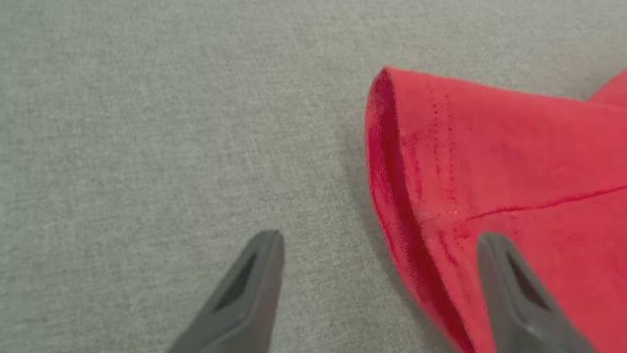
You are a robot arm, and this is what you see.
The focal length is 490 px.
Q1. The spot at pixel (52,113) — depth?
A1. 0.176 metres

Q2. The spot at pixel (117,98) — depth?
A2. 0.186 metres

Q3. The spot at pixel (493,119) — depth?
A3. 0.162 metres

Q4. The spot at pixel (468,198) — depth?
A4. 0.155 metres

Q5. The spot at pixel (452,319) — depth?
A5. 0.146 metres

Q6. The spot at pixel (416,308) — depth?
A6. 0.156 metres

